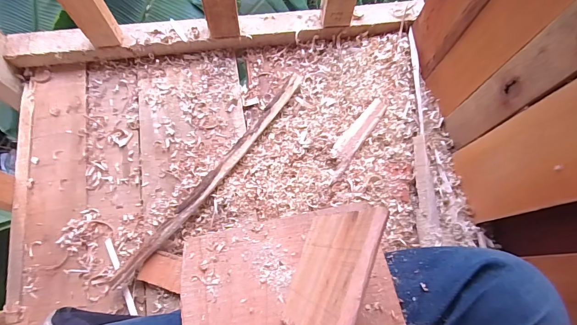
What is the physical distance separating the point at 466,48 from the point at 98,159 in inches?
23.42

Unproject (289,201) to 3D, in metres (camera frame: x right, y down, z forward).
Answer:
(0.001, 0.063, 0.526)

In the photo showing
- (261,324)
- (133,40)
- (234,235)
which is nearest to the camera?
(261,324)

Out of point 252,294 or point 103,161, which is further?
point 103,161

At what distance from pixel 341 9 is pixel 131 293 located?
563 mm

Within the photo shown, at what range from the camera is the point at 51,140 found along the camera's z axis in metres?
0.535

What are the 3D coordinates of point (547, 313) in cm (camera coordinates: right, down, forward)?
(22.5, 13.1, 28.3)

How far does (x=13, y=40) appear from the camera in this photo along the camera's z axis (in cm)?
54.6

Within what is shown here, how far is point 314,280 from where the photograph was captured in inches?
10.23

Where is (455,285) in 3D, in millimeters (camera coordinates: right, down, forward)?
(158, 116, 309)

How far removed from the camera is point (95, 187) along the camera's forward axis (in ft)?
1.710

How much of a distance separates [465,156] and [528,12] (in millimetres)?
215

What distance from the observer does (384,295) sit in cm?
31.0

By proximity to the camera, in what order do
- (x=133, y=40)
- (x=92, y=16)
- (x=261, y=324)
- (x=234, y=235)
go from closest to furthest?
1. (x=261, y=324)
2. (x=234, y=235)
3. (x=92, y=16)
4. (x=133, y=40)

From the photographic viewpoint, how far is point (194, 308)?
30.4 cm

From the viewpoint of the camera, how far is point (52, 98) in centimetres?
55.6

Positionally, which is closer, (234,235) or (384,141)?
(234,235)

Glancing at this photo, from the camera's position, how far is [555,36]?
344 millimetres

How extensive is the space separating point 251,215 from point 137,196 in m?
0.185

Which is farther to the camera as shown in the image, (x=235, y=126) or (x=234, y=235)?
(x=235, y=126)

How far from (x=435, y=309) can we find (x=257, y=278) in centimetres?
16.9

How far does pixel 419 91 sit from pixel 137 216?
51.6cm

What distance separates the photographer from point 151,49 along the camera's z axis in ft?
1.876
